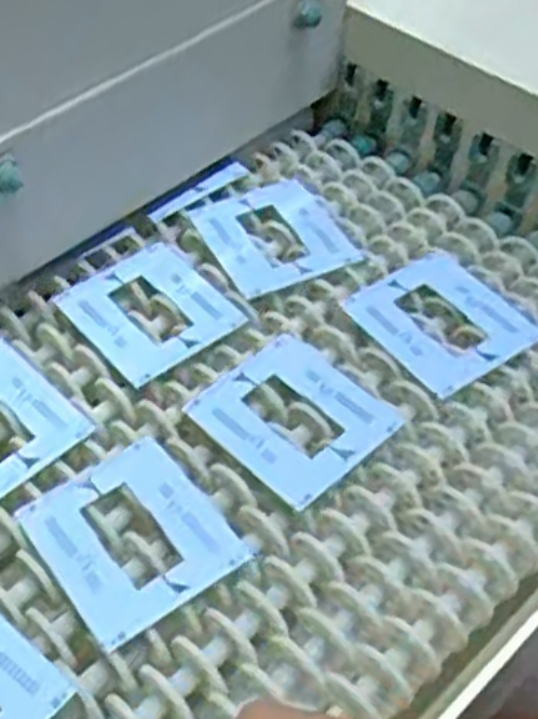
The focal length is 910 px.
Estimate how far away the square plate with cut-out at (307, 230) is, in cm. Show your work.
Opposite edges: (189, 214), (362, 258)
Real size: about 14.3 cm
Size in the image = sqrt((362 - 189)^2 + (258 - 214)^2) = 179 px
Distance from the camera = focal length * real size / size in the image = 910 * 14.3 / 179 = 72.7 cm
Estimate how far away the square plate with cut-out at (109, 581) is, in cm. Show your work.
Opposite edges: (61, 589), (205, 494)
Real size: about 10.3 cm
Size in the image = sqrt((205 - 61)^2 + (589 - 494)^2) = 173 px
Distance from the camera = focal length * real size / size in the image = 910 * 10.3 / 173 = 54.2 cm
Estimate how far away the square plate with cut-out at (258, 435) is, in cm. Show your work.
Opposite edges: (237, 365), (355, 467)
Real size: about 10.4 cm
Size in the image = sqrt((355 - 237)^2 + (467 - 365)^2) = 156 px
Distance from the camera = focal length * real size / size in the image = 910 * 10.4 / 156 = 60.7 cm
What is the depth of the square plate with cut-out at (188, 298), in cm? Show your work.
Opposite edges: (54, 299), (246, 321)
Real size: about 14.3 cm
Size in the image = sqrt((246 - 54)^2 + (321 - 299)^2) = 193 px
Distance from the camera = focal length * real size / size in the image = 910 * 14.3 / 193 = 67.4 cm
